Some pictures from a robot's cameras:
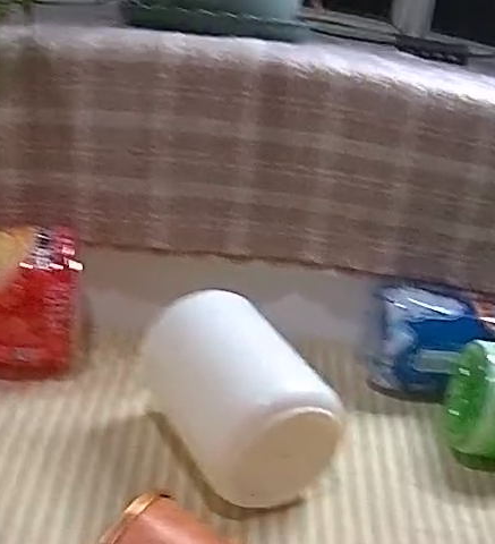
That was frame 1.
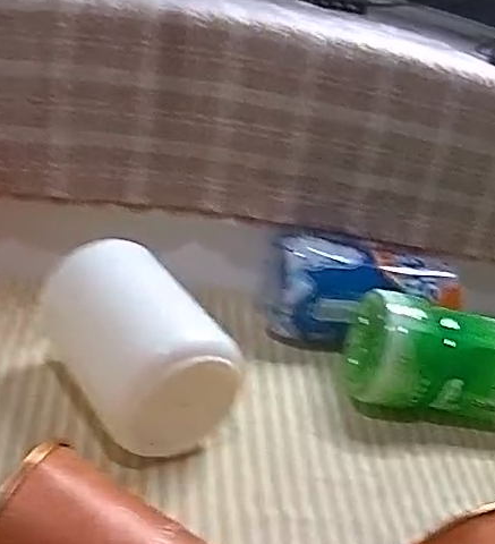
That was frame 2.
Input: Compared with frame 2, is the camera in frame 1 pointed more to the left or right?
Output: left
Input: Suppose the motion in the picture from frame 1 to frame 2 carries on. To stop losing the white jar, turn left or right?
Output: left
